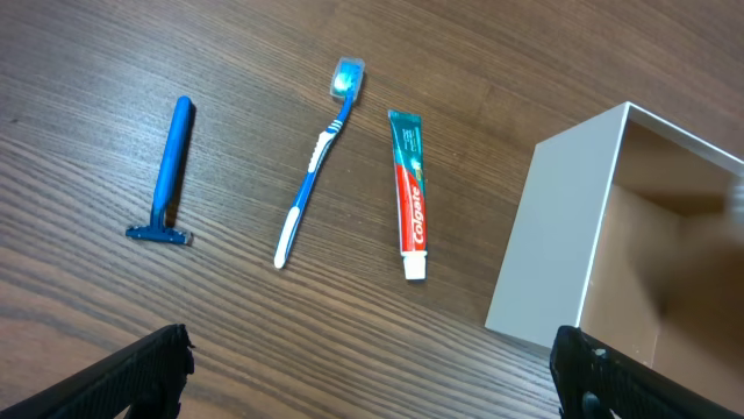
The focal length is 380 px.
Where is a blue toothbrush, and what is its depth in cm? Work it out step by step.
Position in the image: (350, 69)
Edges: (279, 267), (355, 58)
Span in the image = sqrt((355 - 279)**2 + (267 - 58)**2) = 222 px
Physical span ~ 18.5 cm
Distance = focal length * physical span / span in the image = 380 * 18.5 / 222 = 31.7 cm
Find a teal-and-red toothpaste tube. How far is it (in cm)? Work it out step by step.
Position in the image: (403, 121)
Edges: (404, 113), (414, 280)
Span in the image = sqrt((414 - 404)**2 + (280 - 113)**2) = 167 px
Physical span ~ 14.2 cm
Distance = focal length * physical span / span in the image = 380 * 14.2 / 167 = 32.3 cm
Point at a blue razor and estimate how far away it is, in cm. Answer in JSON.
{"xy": [158, 233], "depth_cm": 27.3}
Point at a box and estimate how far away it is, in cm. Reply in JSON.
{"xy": [621, 268], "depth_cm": 36.7}
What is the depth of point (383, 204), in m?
0.324
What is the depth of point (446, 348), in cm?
31.9
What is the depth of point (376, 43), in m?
0.344
